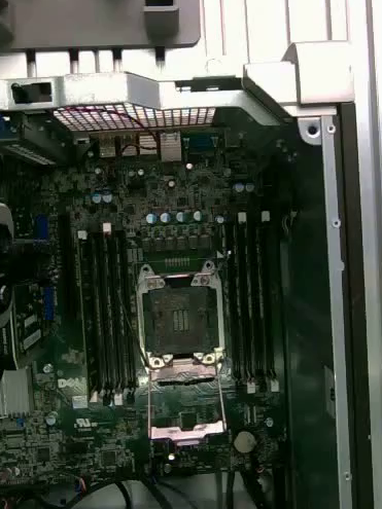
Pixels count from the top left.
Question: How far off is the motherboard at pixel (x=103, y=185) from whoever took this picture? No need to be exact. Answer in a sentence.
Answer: From the lens, the motherboard at pixel (x=103, y=185) is about 0.36 m away.

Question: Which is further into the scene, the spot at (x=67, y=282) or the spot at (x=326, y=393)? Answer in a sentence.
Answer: Of the spot at (x=67, y=282) and the spot at (x=326, y=393), the more distant from the viewpoint is the spot at (x=67, y=282).

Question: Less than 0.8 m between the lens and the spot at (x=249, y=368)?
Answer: Yes.

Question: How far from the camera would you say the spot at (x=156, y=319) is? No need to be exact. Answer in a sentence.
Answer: Measured from the camera, the spot at (x=156, y=319) is 0.36 m away.

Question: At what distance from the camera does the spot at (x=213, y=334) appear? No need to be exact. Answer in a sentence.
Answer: The z-distance from the camera to the spot at (x=213, y=334) is 0.37 m.

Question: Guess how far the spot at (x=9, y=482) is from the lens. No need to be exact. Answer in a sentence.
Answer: From the look of it, the spot at (x=9, y=482) is 0.37 m from the camera.

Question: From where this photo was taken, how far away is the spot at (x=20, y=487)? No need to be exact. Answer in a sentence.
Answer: Relative to the camera, the spot at (x=20, y=487) sits at a depth of 0.37 m.

